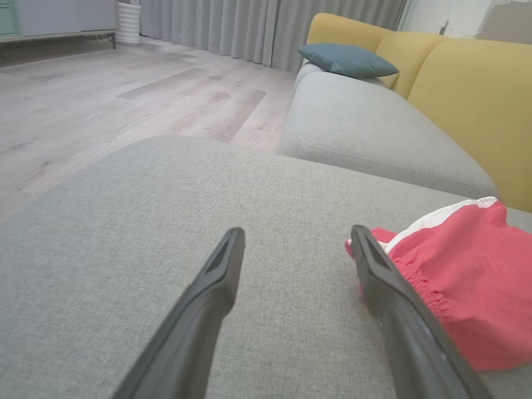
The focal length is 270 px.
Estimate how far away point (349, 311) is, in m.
0.22
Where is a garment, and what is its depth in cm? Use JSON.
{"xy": [486, 273], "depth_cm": 23.5}
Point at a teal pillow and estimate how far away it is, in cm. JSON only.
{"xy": [351, 61], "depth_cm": 152.4}
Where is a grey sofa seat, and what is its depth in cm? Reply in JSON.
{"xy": [356, 129], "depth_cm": 68.1}
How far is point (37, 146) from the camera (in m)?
0.95
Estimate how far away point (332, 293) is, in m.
0.23
